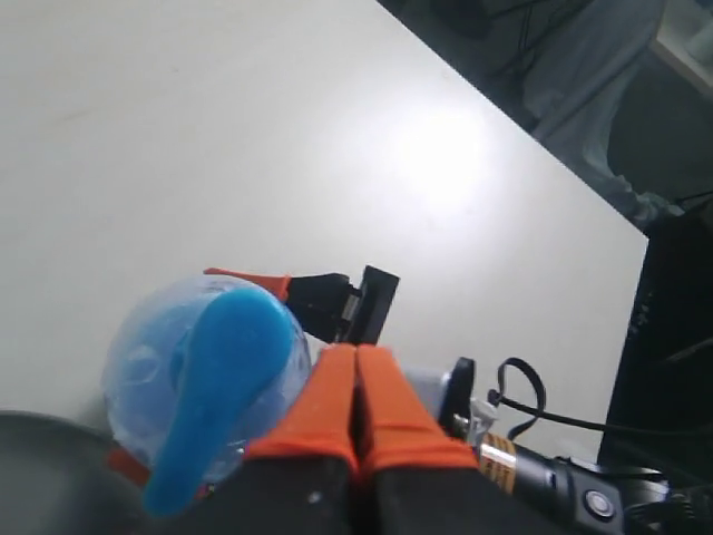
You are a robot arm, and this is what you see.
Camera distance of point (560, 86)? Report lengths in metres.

1.654 m

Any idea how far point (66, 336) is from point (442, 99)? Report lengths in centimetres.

52.3 cm

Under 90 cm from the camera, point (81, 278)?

yep

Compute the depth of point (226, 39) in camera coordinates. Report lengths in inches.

23.2 in

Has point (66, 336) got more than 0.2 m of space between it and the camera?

yep

